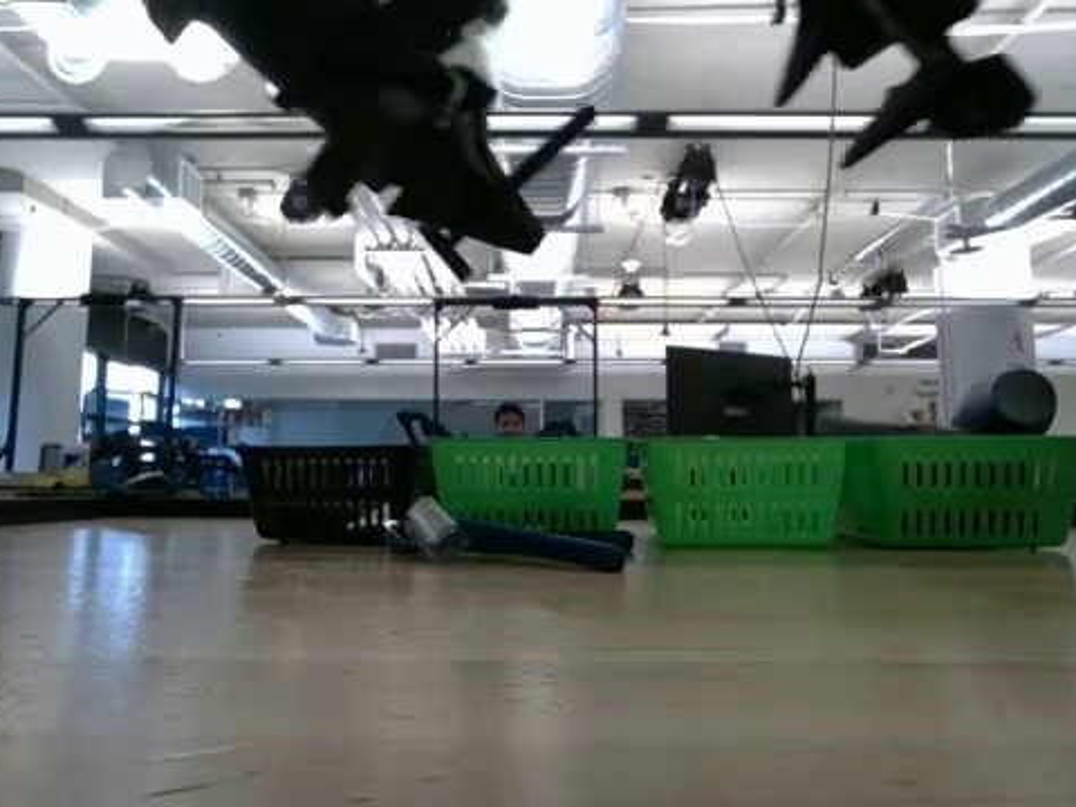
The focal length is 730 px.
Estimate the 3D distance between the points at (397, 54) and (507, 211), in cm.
8.8
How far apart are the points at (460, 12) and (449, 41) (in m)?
0.05
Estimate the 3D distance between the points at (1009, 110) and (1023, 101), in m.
0.01
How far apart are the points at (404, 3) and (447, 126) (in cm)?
5.7
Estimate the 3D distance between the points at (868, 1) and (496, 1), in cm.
24.0
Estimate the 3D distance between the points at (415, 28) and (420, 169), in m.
0.06
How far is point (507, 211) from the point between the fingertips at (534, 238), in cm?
2.4
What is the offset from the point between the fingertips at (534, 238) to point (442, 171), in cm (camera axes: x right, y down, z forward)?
-4.6, -2.8, -2.5
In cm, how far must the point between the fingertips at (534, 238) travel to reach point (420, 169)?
7.4
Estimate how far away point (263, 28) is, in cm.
33.8
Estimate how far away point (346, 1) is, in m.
0.33
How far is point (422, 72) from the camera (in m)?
0.36
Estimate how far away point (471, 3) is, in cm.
32.4
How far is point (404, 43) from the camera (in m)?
0.34
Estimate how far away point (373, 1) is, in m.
0.33
